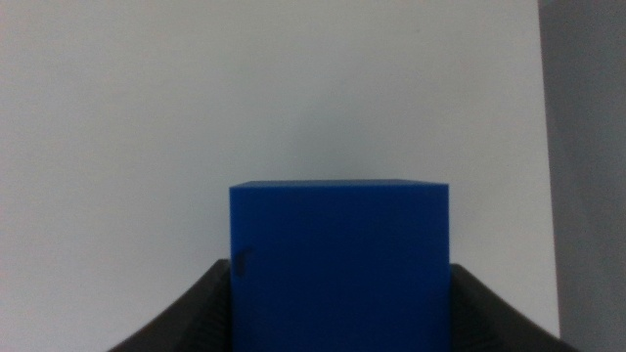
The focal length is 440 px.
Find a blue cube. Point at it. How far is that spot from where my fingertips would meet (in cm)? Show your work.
Where the fingertips would meet: at (333, 297), depth: about 11.9 cm
Blue cube: at (339, 245), depth: about 10.1 cm
Forward = object depth - fingertip depth = 10.1 - 11.9 = -1.8 cm
Right of the fingertips: about 0.0 cm
Down from the fingertips: about -1.7 cm
Distance = sqrt(forward^2 + right^2 + down^2) = sqrt((-1.8)^2 + 0.0^2 + (-1.7)^2) = 2.5 cm
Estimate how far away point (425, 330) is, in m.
0.102
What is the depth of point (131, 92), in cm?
17.5
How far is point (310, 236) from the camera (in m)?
0.101
